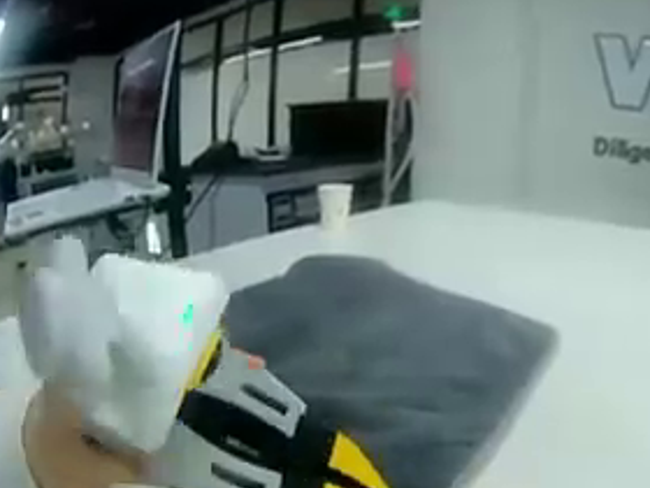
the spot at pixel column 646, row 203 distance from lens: 233.1 centimetres
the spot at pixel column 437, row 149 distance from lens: 300.4 centimetres
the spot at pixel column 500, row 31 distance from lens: 262.5 centimetres
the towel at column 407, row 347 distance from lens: 43.2 centimetres
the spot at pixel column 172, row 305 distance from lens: 17.4 centimetres
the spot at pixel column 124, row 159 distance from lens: 83.9 centimetres
